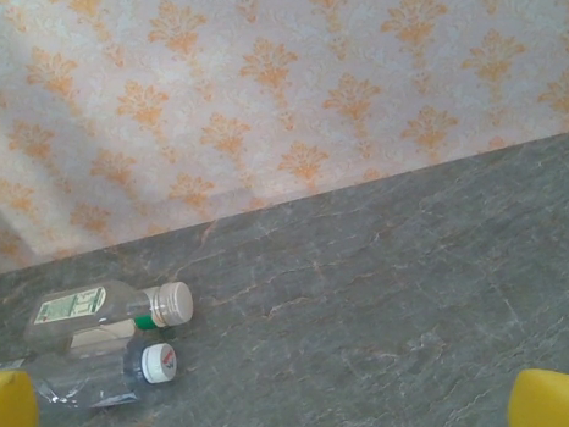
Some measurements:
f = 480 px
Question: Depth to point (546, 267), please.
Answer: 40.1 centimeters

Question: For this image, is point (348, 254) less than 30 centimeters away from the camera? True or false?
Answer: False

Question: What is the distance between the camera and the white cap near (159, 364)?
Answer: 40.1 centimeters

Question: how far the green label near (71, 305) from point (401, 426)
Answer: 32.0 centimeters

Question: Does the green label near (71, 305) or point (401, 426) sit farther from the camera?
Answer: The green label near (71, 305)

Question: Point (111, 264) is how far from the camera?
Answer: 58.5 centimeters

